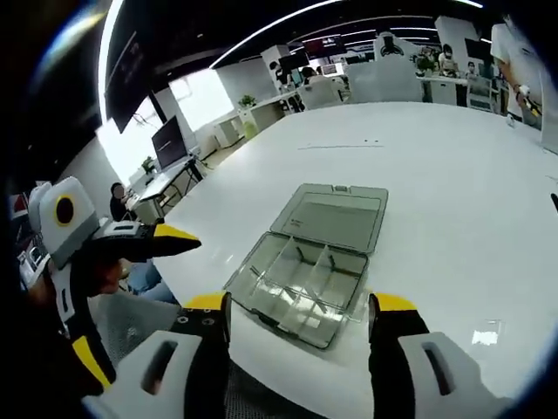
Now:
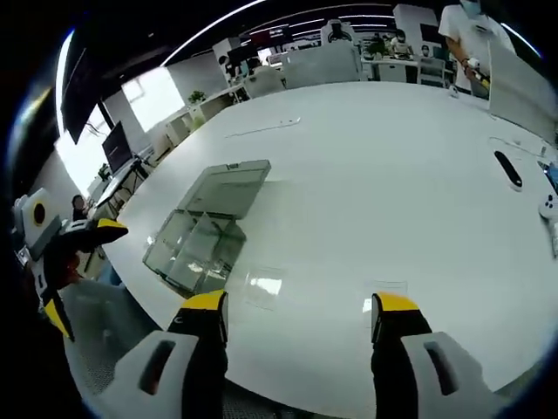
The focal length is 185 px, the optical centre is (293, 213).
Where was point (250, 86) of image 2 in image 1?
[306, 96]
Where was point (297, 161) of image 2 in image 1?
[401, 192]
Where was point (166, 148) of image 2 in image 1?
[212, 149]
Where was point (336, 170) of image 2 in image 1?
[442, 208]
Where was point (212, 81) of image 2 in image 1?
[261, 87]
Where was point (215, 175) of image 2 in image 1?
[315, 195]
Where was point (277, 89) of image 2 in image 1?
[336, 101]
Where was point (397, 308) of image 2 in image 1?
on the gripper
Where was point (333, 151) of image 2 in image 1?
[433, 185]
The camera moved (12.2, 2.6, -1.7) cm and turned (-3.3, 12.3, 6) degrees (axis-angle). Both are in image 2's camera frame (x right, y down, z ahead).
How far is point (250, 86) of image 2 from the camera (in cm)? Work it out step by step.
Same point in image 1: (306, 96)
Lens distortion: too large to triangulate
Estimated depth ≈ 188.5 cm
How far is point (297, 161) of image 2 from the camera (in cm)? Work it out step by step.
Same point in image 1: (401, 192)
Lens distortion: too large to triangulate
Estimated depth ≈ 35.7 cm
